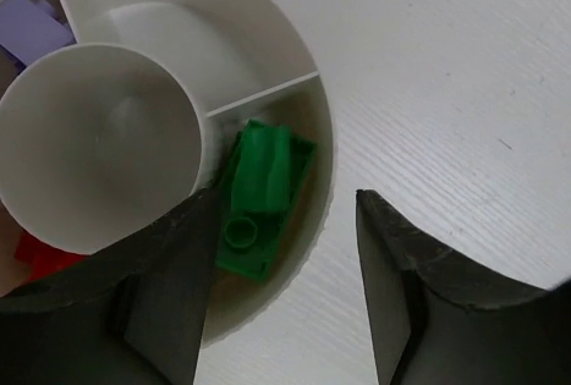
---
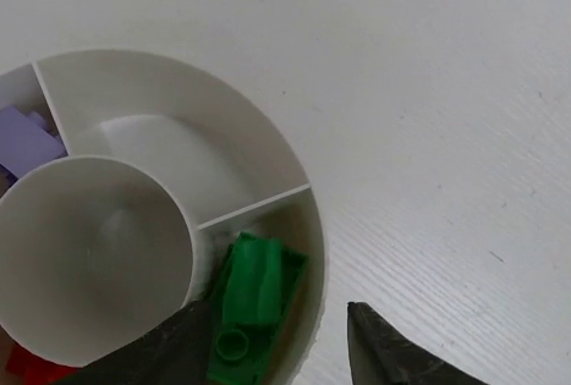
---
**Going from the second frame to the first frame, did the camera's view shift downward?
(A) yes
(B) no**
(A)

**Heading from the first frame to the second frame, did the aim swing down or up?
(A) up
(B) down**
(A)

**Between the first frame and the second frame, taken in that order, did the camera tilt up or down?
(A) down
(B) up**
(B)

